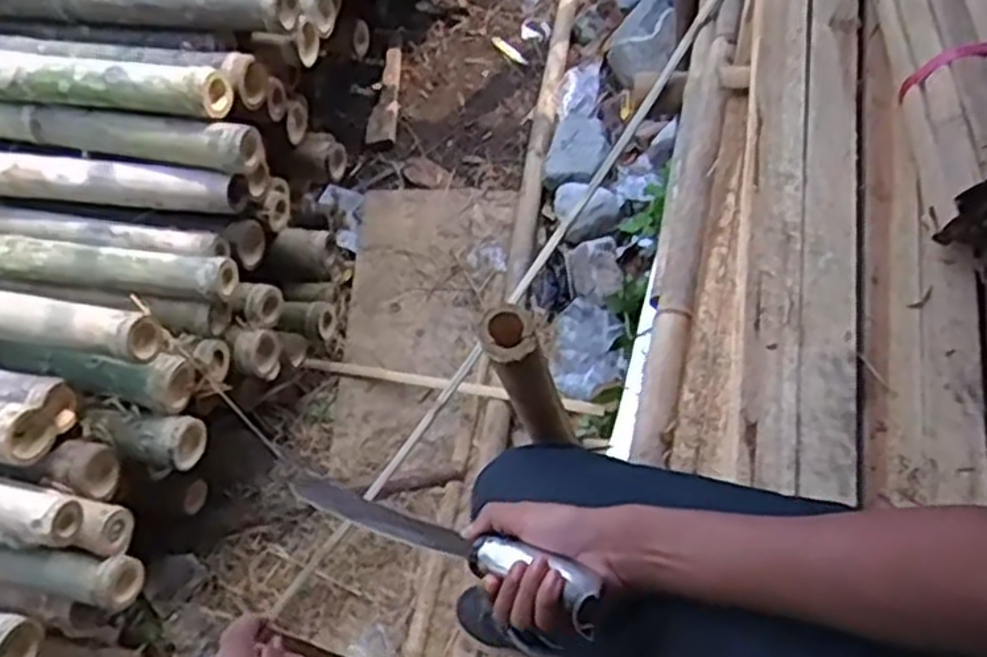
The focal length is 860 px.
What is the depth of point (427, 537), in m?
0.652
